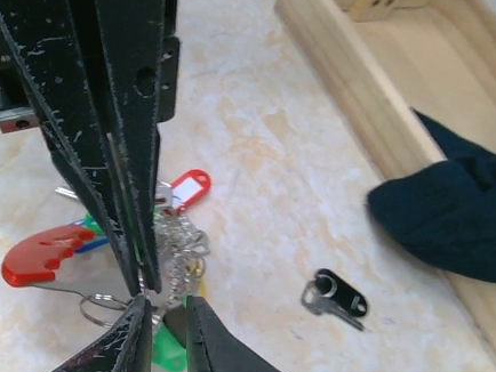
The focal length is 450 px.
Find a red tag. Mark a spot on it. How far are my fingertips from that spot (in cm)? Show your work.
Where the fingertips would meet: at (171, 306), depth ≈ 14.9 cm
Red tag: at (191, 185), depth ≈ 34.0 cm
Ahead = object depth − fingertip depth = 34.0 − 14.9 = 19.1 cm
Right of the fingertips ≈ 1.0 cm
Down from the fingertips ≈ -6.6 cm
Straight-line distance = √(ahead² + right² + down²) = √(19.1² + 1.0² + (-6.6)²) = 20.2 cm
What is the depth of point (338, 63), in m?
0.413
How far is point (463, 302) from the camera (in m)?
0.362
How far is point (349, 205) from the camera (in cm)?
38.0
